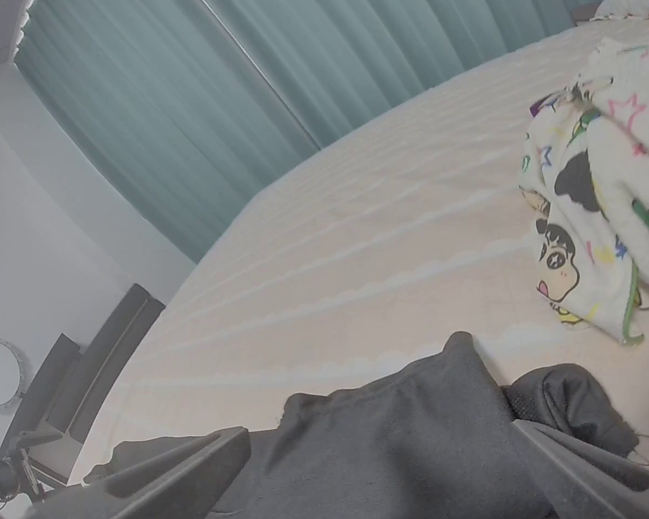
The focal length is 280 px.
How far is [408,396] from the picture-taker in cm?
13.9

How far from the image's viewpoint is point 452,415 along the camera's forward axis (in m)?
0.113

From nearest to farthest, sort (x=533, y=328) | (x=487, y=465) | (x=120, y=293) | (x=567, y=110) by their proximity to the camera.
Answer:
(x=487, y=465) → (x=533, y=328) → (x=567, y=110) → (x=120, y=293)

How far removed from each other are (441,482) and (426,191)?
28.4cm

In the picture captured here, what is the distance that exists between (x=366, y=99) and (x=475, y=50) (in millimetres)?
540

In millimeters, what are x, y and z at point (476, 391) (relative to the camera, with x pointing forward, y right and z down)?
(110, 70, 61)

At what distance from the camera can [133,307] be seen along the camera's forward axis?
78.75 inches

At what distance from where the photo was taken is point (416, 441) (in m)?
0.116

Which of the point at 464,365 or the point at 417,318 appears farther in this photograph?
the point at 417,318

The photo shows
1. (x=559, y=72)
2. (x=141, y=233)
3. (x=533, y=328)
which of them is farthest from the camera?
(x=141, y=233)

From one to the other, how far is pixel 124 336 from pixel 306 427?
2.285 metres

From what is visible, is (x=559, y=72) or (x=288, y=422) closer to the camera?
(x=288, y=422)

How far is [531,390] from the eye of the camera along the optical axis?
0.090m

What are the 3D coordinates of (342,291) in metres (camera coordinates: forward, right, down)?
(0.273, 0.017, 0.030)

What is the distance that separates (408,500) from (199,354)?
0.367m

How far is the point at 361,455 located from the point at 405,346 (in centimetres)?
7.5

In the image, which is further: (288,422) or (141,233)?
(141,233)

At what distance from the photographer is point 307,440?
0.160m

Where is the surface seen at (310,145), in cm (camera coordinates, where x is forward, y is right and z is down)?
(147.9, -8.4, -60.6)

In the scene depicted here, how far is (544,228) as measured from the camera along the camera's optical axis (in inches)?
5.88

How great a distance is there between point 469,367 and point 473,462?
46mm

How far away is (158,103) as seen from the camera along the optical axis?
1.539m

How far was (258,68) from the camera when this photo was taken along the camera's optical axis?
1.277 m
